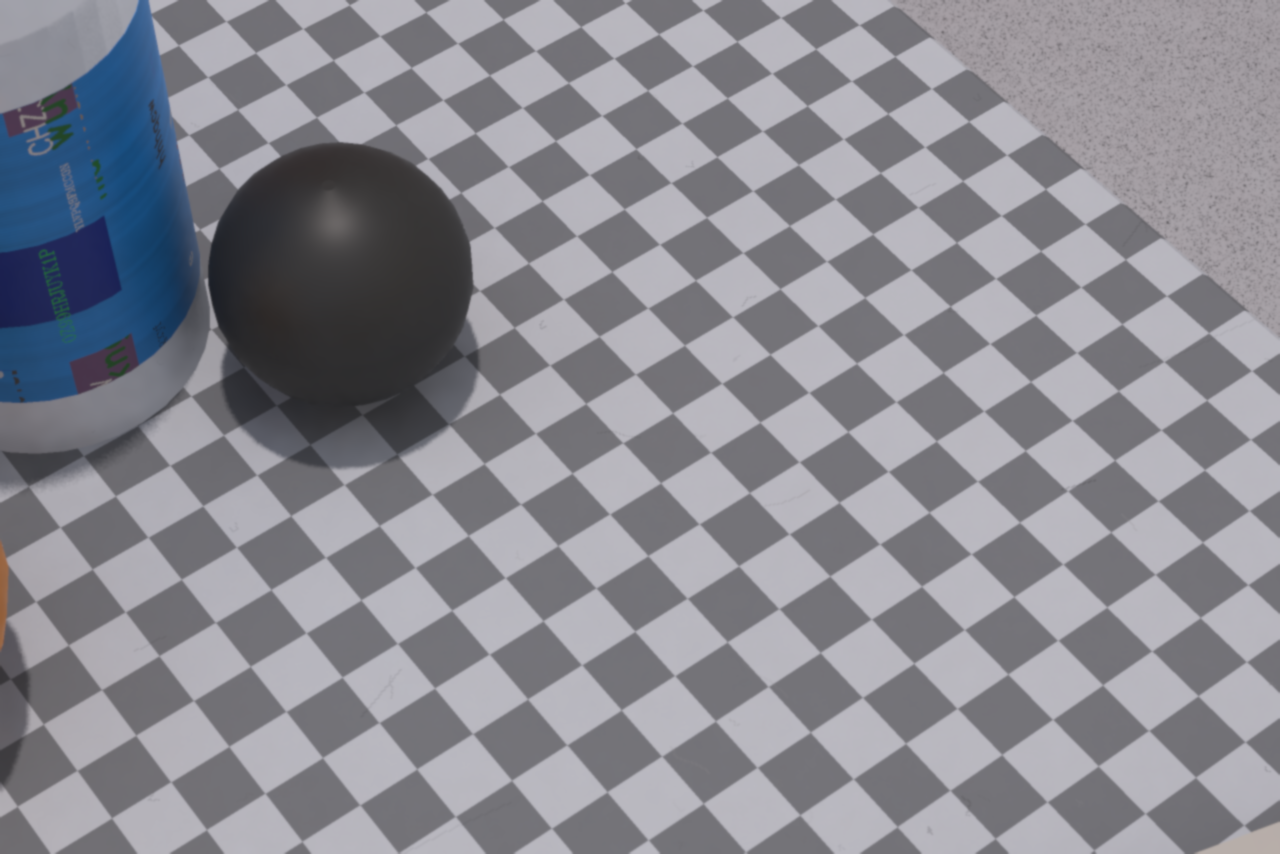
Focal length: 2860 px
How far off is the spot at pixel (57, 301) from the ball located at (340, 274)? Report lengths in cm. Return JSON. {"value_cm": 4.9}
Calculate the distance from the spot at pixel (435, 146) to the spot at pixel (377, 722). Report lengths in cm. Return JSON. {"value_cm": 13.3}
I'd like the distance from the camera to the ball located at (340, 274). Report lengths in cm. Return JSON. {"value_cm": 49.0}
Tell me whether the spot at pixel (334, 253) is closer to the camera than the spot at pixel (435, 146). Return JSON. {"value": true}
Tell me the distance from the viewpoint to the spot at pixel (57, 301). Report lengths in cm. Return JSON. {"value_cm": 48.9}
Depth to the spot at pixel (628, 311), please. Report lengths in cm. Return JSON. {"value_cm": 53.9}
